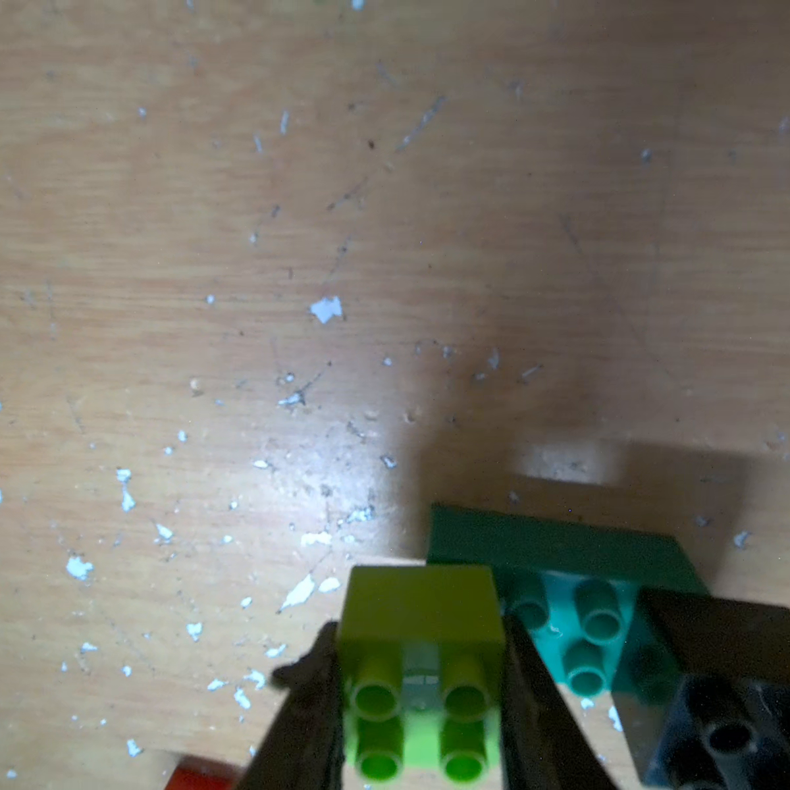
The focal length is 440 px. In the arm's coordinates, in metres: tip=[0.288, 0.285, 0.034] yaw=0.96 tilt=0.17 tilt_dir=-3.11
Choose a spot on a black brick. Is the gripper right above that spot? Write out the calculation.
Black brick: at (746, 671)
Going straight down, the gripper lands at: (409, 643)
Gap right in the picture ~ 0.058 m
Gap up in the picture ~ 0.013 m, after correcting for the viewing angle (in raw pixels, the point is below the landing spot)
Picture right, in the arm's axes = (cos(yaw), sin(yaw)) = (cos(0.96), sin(0.96)) = (0.574, 0.819)
Picture up, in the arm's axes = (-sin(yaw), cos(yaw)) = (-0.819, 0.574)
Move = gap right * picture right + gap up * picture up = 0.058 * (0.574, 0.819) + 0.013 * (-0.819, 0.574) = (0.023, 0.055) m
Goal = tip + move = (0.288, 0.285) + (0.023, 0.055) = (0.311, 0.340) m
Distance to move = sqrt(0.023**2 + 0.055**2) = 0.060 m
Lined up (within 0.02 m)? 0.060 >= 0.02, so no
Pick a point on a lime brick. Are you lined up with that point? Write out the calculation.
Lime brick: at (421, 609)
Going straight down, the gripper lands at: (409, 643)
Gap right in the picture ~ 0.003 m
Gap up in the picture ~ 0.015 m
Picture right, in the arm's axes = (cos(yaw), sin(yaw)) = (cos(0.96), sin(0.96)) = (0.574, 0.819)
Picture up, in the arm's axes = (-sin(yaw), cos(yaw)) = (-0.819, 0.574)
Move = gap right * picture right + gap up * picture up = 0.003 * (0.574, 0.819) + 0.015 * (-0.819, 0.574) = (-0.011, 0.011) m
Goal = tip + move = (0.288, 0.285) + (-0.011, 0.011) = (0.277, 0.296) m
Distance to move = sqrt((-0.011)**2 + 0.011**2) = 0.016 m
Lined up (within 0.02 m)? 0.016 < 0.02, so yes
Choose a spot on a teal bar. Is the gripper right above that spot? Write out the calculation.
Teal bar: at (555, 547)
Going straight down, the gripper lands at: (409, 643)
Gap right in the picture ~ 0.032 m
Gap up in the picture ~ 0.013 m
Picture right, in the arm's axes = (cos(yaw), sin(yaw)) = (cos(0.96), sin(0.96)) = (0.574, 0.819)
Picture up, in the arm's axes = (-sin(yaw), cos(yaw)) = (-0.819, 0.574)
Move = gap right * picture right + gap up * picture up = 0.032 * (0.574, 0.819) + 0.013 * (-0.819, 0.574) = (0.008, 0.034) m
Goal = tip + move = (0.288, 0.285) + (0.008, 0.034) = (0.296, 0.319) m
Distance to move = sqrt(0.008**2 + 0.034**2) = 0.035 m
Lined up (within 0.02 m)? 0.035 >= 0.02, so no
